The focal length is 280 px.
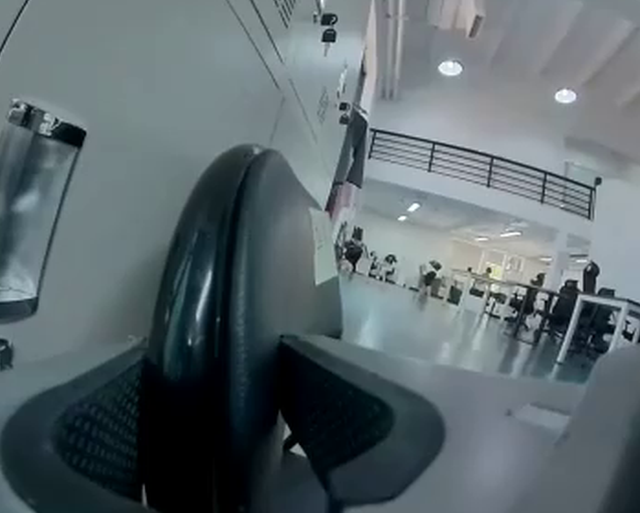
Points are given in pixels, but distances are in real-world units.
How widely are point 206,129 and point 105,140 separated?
9.5cm

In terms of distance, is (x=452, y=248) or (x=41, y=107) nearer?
(x=41, y=107)

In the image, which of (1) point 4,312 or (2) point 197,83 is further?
(2) point 197,83

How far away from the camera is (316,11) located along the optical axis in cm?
33.6

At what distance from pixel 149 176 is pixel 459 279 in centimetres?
827.3

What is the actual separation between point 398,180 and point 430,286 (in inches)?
112.65

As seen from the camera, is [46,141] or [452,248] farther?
[452,248]

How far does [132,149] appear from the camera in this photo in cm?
12.5

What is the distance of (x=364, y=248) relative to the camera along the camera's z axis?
7625 millimetres

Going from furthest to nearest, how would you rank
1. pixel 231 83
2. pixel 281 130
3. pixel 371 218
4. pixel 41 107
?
pixel 371 218
pixel 281 130
pixel 231 83
pixel 41 107

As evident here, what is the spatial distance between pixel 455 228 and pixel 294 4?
8085 millimetres

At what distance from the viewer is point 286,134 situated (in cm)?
36.5

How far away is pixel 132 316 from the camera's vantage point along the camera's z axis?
17.8 cm

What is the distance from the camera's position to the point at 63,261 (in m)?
0.104

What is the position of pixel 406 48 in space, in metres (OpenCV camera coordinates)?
(2.232, -4.375, 5.330)

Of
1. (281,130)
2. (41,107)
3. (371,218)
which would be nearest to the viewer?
(41,107)

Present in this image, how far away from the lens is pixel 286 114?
0.343m

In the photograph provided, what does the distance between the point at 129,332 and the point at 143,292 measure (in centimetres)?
3.6

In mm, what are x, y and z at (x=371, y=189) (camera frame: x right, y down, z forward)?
(1386, -1707, 7426)

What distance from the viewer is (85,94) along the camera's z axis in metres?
0.082

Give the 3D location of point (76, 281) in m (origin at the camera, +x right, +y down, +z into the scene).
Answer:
(-0.132, 0.021, 0.117)

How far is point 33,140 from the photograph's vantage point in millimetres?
67

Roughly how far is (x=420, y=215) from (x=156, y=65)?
8.032m
